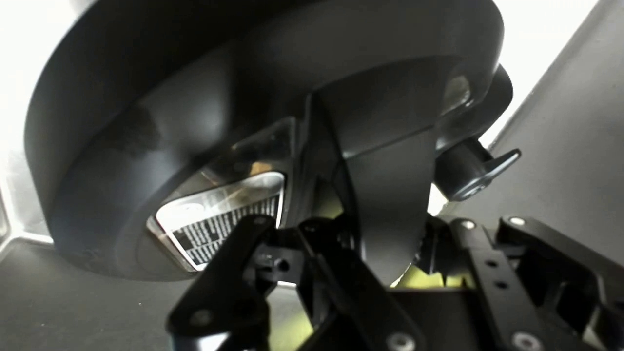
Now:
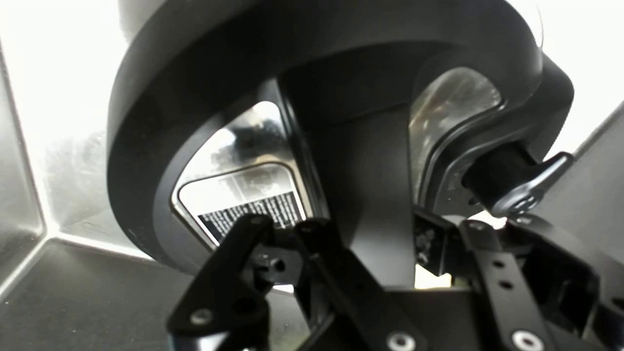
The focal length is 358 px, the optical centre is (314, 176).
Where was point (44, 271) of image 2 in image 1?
[8, 270]
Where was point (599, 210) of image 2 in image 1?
[514, 187]
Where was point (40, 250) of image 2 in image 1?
[4, 250]
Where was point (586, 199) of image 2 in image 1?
[505, 179]
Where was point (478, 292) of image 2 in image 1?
on the gripper
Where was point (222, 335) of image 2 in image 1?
on the gripper
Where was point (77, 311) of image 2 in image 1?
[45, 306]
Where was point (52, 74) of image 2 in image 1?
[16, 76]
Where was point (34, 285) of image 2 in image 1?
[0, 283]
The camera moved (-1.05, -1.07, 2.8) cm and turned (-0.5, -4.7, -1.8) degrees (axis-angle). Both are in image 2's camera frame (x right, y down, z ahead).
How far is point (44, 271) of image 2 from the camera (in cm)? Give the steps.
Same point in image 1: (8, 270)
Lens distortion: small
Without the rotation = (8, 270) rotated by (0.5, 4.7, 1.8) degrees = (54, 252)
Disparity in y = 252 - 271 = -19 px
Pixels from centre = 252 - 176 = 76 px
Depth = (focal length · move down - pixels from centre · move ahead) / disparity = (358 · (-1.07) - 76 · 2.8) / (-19) = (-383.06 - 212.8) / (-19) = -595.86 / (-19) = 31.4 cm
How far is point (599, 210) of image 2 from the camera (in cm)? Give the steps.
Same point in image 1: (514, 187)
Lens distortion: small
Without the rotation = (514, 187) rotated by (0.5, 4.7, 1.8) degrees = (554, 191)
Disparity in x = 554 - 599 = -45 px
Pixels from centre = 554 - 314 = 240 px
Depth = (focal length · move right - pixels from centre · move ahead) / disparity = (358 · (-1.05) - 240 · 2.8) / (-45) = (-375.9 - 672) / (-45) = -1047.9 / (-45) = 23.3 cm
